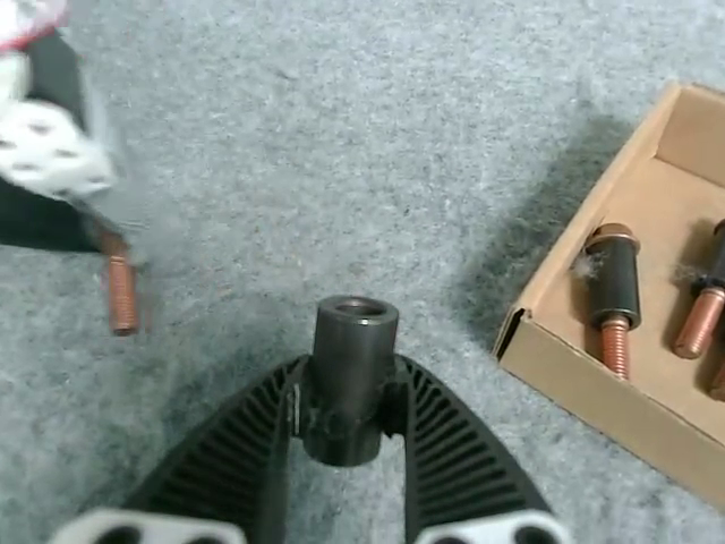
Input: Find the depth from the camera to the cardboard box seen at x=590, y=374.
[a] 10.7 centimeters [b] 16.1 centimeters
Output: b
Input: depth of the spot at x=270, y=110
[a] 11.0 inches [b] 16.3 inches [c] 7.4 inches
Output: a
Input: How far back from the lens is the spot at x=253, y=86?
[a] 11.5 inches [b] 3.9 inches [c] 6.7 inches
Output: a
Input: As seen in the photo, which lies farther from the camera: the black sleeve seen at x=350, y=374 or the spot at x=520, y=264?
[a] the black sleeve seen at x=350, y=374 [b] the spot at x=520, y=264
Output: b
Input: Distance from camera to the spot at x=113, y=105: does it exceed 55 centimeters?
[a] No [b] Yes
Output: a
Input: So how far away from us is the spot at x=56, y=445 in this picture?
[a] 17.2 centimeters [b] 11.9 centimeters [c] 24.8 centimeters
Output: a
